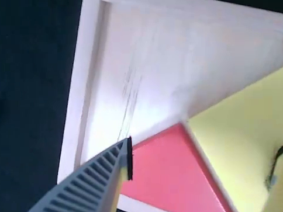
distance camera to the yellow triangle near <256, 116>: 13 cm
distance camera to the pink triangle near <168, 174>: 14 cm
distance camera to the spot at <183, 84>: 14 cm
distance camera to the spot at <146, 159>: 15 cm
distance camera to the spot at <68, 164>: 16 cm
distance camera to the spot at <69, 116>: 15 cm
